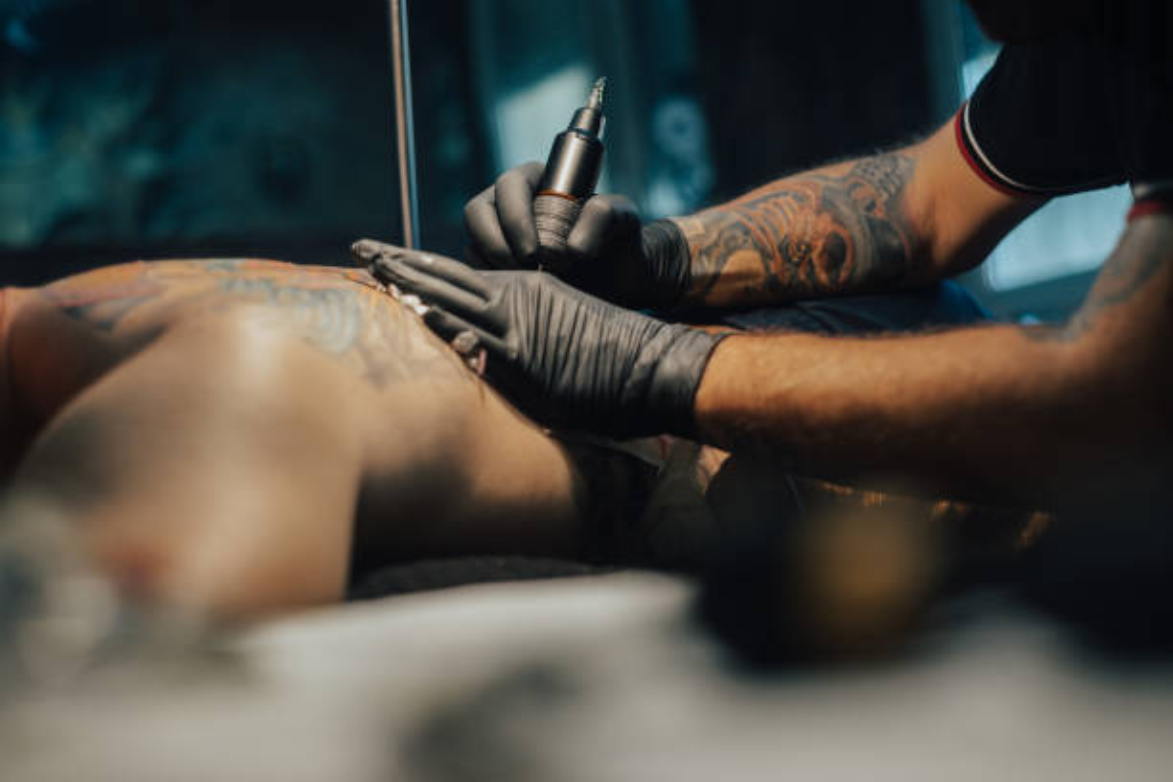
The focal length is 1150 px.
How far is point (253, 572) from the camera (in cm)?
47.0
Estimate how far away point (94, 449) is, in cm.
49.9
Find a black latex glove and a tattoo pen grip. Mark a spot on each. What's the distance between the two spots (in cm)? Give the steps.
Black latex glove: pixel (558, 344), depth ≈ 62.7 cm
Tattoo pen grip: pixel (570, 175), depth ≈ 72.5 cm
Difference in the image plane ≈ 11.0 cm
Depth difference = 72.5 - 62.7 = 9.8 cm
Straight-line distance = √(difference in the image plane² + depth difference²) = √(11.0² + 9.8²) = 14.7 cm
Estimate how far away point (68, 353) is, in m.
0.571
